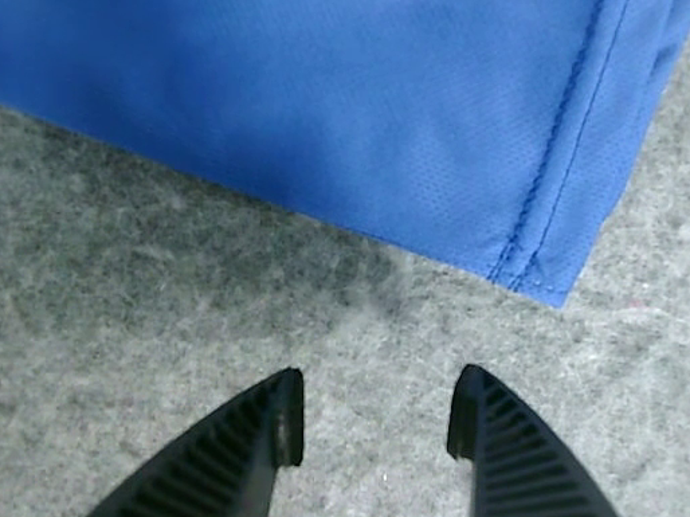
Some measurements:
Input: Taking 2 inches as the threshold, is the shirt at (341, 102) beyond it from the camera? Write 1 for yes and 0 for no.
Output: 1
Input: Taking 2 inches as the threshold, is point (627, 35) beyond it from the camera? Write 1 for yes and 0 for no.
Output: 1
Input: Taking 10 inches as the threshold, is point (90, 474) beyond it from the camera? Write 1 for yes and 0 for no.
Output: 0
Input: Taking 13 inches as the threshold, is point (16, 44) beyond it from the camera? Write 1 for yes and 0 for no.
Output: 0
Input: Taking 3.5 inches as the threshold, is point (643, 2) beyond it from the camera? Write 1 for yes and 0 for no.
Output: 1
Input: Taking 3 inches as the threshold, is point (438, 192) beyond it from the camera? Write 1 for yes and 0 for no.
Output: 1
